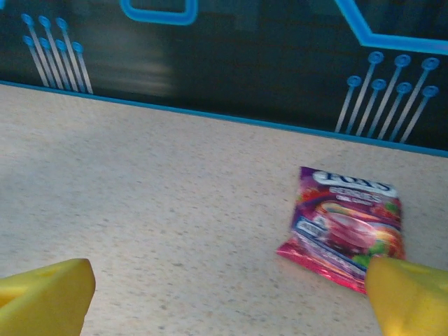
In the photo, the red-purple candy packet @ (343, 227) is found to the right of the gripper.
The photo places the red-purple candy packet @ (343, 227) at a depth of 28.4 centimeters.
